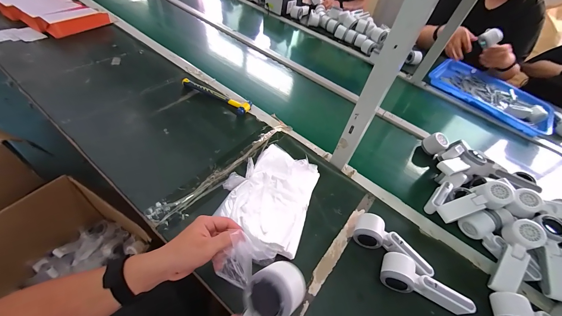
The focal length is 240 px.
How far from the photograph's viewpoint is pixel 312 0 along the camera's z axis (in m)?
1.403

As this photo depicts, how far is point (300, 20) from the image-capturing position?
1.323 m

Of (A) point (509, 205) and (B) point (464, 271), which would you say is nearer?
(B) point (464, 271)

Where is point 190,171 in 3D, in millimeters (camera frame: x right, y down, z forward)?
(-222, 34, 585)

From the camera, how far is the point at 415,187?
2.360 feet

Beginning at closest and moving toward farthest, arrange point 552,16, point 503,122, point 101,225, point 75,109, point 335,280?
point 335,280 → point 75,109 → point 503,122 → point 101,225 → point 552,16

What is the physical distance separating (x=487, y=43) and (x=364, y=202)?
937mm

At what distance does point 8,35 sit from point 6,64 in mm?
177

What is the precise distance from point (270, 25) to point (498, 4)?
1.142 metres

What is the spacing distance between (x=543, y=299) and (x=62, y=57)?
1460 millimetres

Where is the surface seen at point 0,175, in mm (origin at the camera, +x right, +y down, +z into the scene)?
(-1074, 68, 917)

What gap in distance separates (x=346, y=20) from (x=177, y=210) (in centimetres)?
116.5

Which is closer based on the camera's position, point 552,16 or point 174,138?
point 174,138

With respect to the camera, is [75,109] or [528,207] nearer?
[528,207]

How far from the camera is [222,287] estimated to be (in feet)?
1.786

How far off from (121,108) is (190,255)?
1.889 feet

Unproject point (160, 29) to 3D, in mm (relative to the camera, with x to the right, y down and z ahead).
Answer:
(-707, -750, 1397)

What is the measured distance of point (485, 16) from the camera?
122.1cm

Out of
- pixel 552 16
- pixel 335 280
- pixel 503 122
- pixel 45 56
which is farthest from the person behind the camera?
pixel 552 16

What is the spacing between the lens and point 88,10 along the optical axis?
0.914 meters

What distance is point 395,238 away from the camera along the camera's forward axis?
1.626 feet

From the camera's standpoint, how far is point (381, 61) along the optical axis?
1.406 ft

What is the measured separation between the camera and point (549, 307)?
0.486 m
